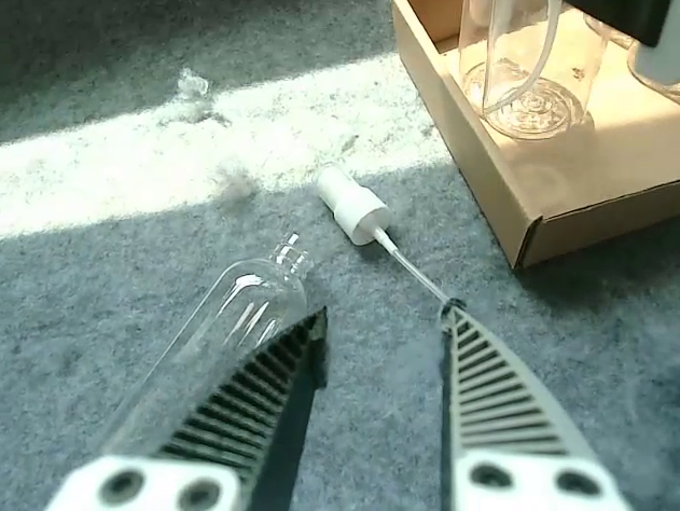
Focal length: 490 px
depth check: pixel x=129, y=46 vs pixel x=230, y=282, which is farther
Pixel x=129, y=46.
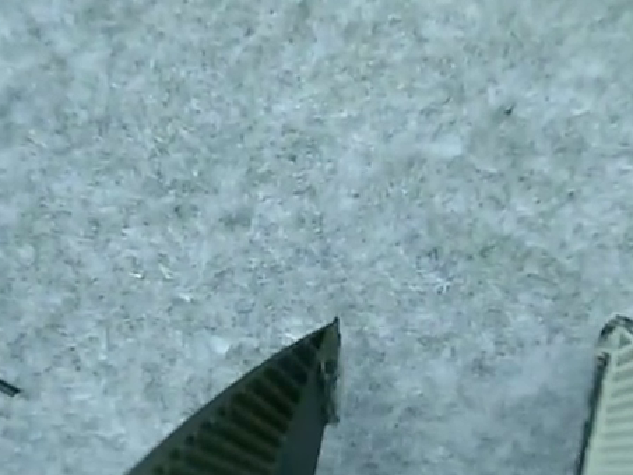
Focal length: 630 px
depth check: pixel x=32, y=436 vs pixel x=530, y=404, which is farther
Pixel x=32, y=436.
